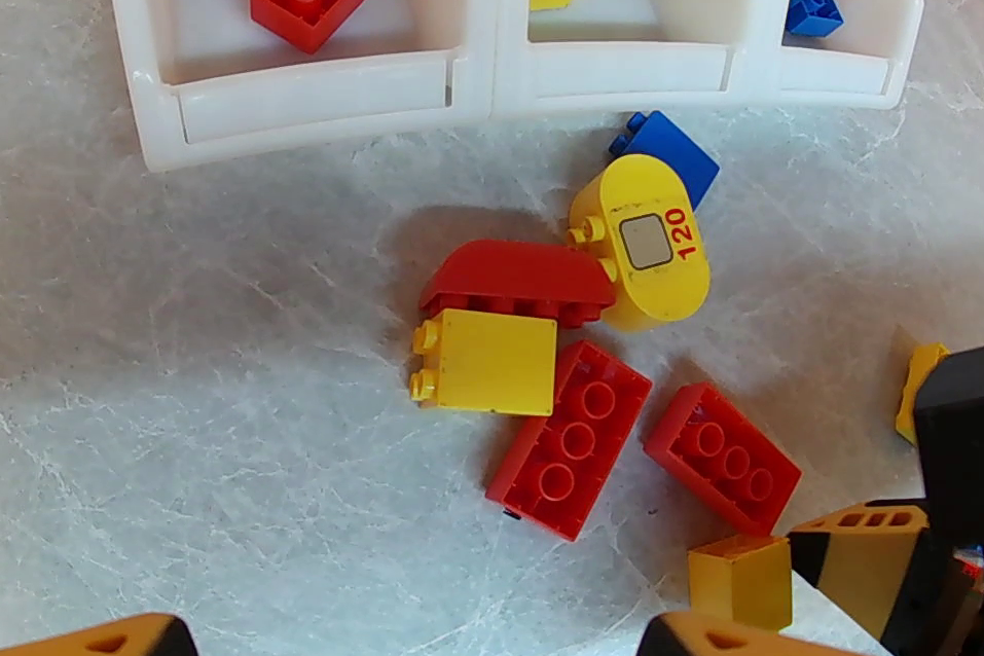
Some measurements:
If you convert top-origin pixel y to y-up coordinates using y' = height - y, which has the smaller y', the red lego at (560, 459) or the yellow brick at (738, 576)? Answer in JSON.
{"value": "the yellow brick"}

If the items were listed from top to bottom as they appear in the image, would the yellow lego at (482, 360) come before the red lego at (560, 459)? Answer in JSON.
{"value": "yes"}

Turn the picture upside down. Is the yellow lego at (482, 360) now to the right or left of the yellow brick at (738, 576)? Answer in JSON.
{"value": "right"}

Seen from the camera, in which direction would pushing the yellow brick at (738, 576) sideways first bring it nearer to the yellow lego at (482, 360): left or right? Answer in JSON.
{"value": "left"}

